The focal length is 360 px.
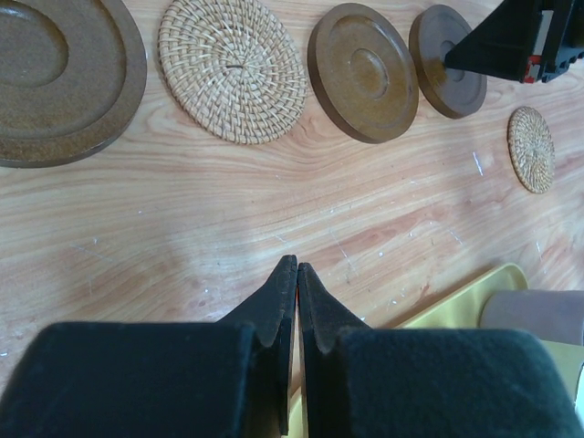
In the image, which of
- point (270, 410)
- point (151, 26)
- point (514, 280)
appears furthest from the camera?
point (514, 280)

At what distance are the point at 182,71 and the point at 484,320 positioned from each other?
32.8cm

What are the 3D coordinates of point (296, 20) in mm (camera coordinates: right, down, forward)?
(-1, -146, 256)

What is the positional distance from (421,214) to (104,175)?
24.3 centimetres

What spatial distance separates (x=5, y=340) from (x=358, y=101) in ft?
0.829

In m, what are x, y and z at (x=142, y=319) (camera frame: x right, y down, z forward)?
(-0.080, 0.050, 0.183)

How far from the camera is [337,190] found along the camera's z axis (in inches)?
10.27

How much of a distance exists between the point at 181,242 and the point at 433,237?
220 millimetres

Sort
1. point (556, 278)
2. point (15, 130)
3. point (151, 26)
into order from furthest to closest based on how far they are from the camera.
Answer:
point (556, 278), point (151, 26), point (15, 130)

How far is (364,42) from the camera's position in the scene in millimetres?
280

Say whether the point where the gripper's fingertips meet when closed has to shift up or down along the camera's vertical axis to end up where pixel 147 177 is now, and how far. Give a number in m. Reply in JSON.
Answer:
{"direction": "up", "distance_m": 0.043}

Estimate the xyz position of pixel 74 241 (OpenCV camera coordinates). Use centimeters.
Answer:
(-10.7, 0.9, 17.0)

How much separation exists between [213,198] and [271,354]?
17.3 centimetres

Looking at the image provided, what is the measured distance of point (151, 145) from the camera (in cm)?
19.3

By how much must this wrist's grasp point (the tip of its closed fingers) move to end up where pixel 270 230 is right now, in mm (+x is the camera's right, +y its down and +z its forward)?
(-17, -13, 79)

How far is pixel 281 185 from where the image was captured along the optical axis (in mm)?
236

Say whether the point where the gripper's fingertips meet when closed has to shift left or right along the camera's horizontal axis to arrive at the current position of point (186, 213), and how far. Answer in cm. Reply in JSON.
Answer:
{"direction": "left", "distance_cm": 6.2}

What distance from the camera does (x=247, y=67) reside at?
0.225m

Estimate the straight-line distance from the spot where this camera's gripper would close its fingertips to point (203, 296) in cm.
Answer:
7.7

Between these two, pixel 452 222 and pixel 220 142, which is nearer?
pixel 220 142

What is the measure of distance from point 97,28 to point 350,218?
191mm

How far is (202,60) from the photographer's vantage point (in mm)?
208

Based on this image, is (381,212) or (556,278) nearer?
(381,212)

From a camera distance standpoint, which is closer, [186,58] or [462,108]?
[186,58]

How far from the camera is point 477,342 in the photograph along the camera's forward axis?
33mm

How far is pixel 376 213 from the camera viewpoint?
0.280 m

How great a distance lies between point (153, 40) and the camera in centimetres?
19.9
